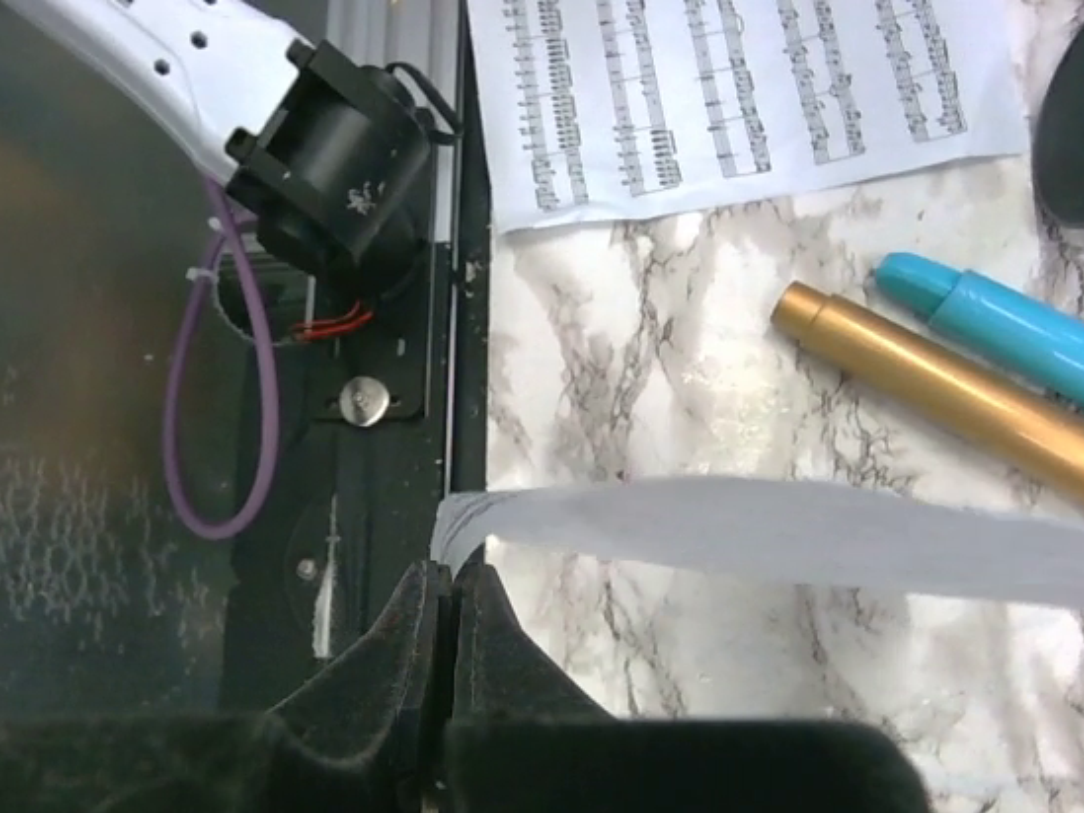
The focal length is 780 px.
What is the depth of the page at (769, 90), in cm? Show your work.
Actual size: about 29.8 cm
Endpoints: (482, 116), (1011, 70)
Size in the image = sqrt((1011 - 482)^2 + (116 - 70)^2) = 531 px
Distance from the camera = focal length * actual size / size in the image = 780 * 29.8 / 531 = 43.8 cm
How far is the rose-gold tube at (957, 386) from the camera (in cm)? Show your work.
Actual size: about 3.2 cm
Endpoints: (939, 424), (970, 362)
Size in the image = sqrt((970 - 939)^2 + (424 - 362)^2) = 69 px
Distance from the camera = focal length * actual size / size in the image = 780 * 3.2 / 69 = 36.2 cm
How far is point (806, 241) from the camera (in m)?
0.426
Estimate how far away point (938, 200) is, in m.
0.418
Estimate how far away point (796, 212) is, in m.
0.430
